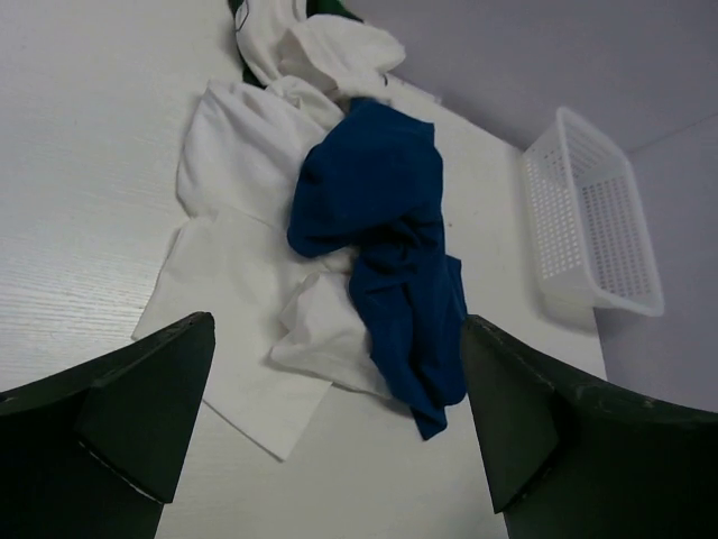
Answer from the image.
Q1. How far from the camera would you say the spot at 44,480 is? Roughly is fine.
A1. Looks like 7 cm.

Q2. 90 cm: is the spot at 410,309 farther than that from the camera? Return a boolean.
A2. False

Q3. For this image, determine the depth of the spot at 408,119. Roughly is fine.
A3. It's roughly 50 cm from the lens.

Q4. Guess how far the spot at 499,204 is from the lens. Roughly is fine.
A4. 74 cm or so.

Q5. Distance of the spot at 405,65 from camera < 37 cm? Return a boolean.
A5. False

